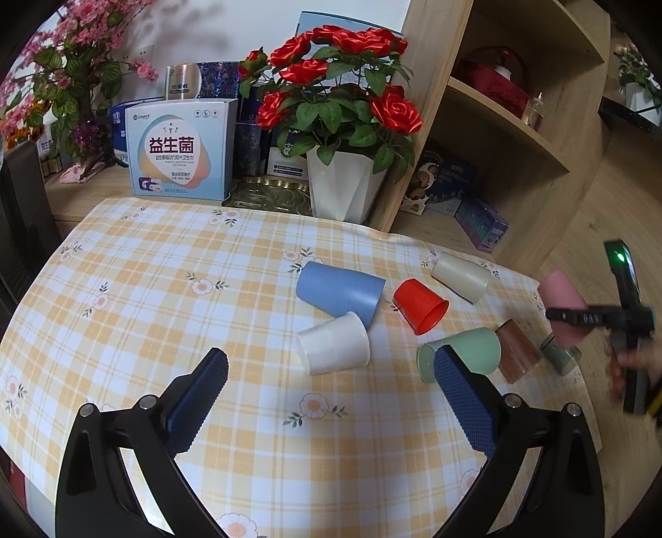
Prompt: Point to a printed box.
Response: column 180, row 155

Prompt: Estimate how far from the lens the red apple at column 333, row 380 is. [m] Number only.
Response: Not in the image.

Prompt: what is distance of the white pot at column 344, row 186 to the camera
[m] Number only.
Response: 0.44

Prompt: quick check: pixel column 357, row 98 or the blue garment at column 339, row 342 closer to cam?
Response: Not in this picture.

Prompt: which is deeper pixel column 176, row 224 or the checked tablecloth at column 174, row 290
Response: pixel column 176, row 224

